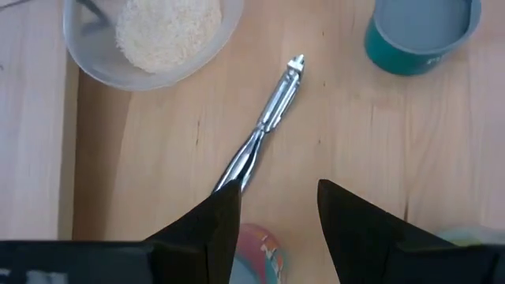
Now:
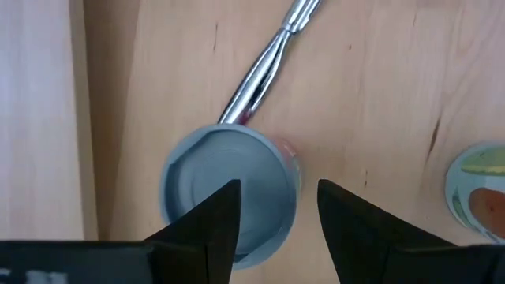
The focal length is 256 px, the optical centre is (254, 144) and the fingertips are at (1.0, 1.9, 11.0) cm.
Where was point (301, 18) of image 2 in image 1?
[273, 118]
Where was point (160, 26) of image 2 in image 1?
[147, 124]
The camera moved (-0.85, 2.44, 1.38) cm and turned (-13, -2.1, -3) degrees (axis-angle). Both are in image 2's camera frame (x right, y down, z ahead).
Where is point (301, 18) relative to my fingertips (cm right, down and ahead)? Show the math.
Same point in image 1: (273, 118)
Lens distortion: small
Corrected for the turn = (273, 118) rotated by (13, 2.1, 3) degrees = (287, 58)
Parallax in y = 58 − 18 = 40 px
Pixels from centre = 58 − 144 = -86 px
Depth = (focal length × move down − pixels from centre × move ahead) ÷ parallax = (256 × 2.44 − (-86) × 1.38) ÷ 40 = (624.64 − (-118.68)) ÷ 40 = 743.32 ÷ 40 = 18.6 cm
Right of the camera = (x − centre x) × depth ÷ focal length = (301 − 254) × 18.6 ÷ 256 = 3.4 cm
Down from the camera = (y − centre y) × depth ÷ focal length = (18 − 144) × 18.6 ÷ 256 = -9.2 cm
From the fingertips = (right, down, depth) − fingertips = (3.4, -9.2, 18.6) − (1.0, 1.9, 11.0) = (2.4, -11.1, 7.6) cm
Between the fingers? no
